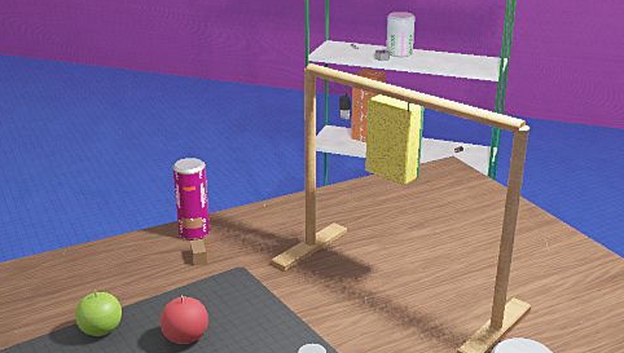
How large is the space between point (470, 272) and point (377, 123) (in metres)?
0.31

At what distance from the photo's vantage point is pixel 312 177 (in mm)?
1211

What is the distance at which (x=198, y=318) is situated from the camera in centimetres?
103.0

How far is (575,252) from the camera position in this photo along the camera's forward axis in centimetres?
126.4

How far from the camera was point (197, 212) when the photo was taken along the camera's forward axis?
1.28 meters

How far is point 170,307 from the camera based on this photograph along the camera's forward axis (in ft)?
3.40

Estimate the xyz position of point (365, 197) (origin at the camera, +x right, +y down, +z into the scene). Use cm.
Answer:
(10.3, 4.0, 144.7)

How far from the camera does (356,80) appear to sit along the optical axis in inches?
42.43

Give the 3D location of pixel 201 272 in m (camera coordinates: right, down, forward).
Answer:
(-0.176, 0.153, 1.215)

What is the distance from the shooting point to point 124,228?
288.1cm

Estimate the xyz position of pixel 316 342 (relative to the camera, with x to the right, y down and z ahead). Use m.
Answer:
(0.007, 0.231, 1.055)

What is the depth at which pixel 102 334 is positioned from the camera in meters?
1.05

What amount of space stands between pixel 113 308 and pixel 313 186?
1.192 feet

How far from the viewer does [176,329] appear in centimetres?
102.0
